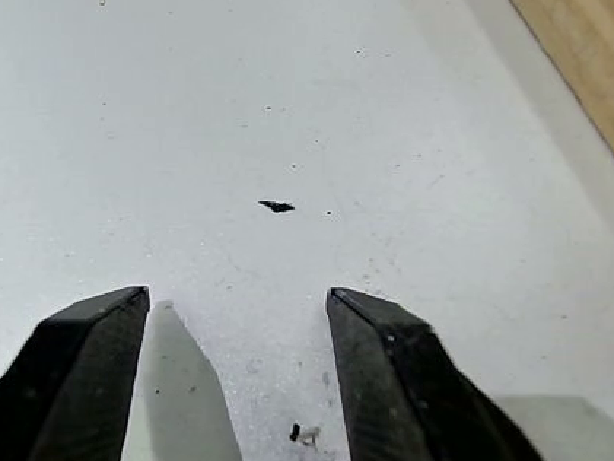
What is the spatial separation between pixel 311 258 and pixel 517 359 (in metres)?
0.054

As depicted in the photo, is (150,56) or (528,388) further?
(150,56)

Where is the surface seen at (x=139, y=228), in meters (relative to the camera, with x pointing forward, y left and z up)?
(0.121, 0.047, 0.001)

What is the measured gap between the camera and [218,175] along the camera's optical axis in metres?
0.130

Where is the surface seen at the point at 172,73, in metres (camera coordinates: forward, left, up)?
(0.147, 0.044, 0.051)

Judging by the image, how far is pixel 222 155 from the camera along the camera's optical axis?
0.133 metres

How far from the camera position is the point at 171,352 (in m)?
0.104

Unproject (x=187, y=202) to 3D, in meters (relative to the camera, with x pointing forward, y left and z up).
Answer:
(0.125, 0.034, 0.008)

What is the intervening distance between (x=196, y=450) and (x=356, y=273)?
5.9cm

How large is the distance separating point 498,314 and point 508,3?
111 mm

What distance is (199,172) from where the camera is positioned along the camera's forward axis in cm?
13.0

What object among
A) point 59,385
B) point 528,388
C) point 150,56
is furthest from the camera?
point 150,56

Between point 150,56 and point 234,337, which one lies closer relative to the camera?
point 234,337

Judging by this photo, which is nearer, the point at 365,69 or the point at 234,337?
the point at 234,337

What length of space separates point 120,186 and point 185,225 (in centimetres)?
2.5

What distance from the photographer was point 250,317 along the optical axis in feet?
0.361

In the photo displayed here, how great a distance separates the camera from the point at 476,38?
158mm

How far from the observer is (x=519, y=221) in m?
0.127

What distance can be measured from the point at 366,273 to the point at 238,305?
0.114 ft

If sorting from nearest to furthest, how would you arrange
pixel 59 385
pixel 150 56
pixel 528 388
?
pixel 59 385 → pixel 528 388 → pixel 150 56

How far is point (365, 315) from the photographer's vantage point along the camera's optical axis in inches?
3.12

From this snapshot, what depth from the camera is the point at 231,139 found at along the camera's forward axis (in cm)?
13.6
